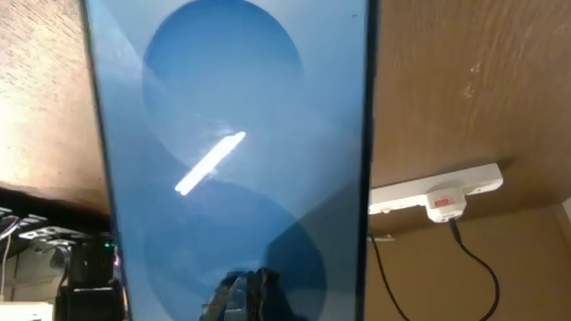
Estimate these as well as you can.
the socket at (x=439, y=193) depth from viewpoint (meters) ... 0.520
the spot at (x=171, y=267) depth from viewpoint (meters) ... 0.097
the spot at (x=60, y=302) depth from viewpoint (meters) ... 0.457
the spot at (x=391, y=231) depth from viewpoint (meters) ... 0.866
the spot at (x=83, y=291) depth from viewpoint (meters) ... 0.473
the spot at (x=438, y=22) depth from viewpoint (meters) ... 0.246
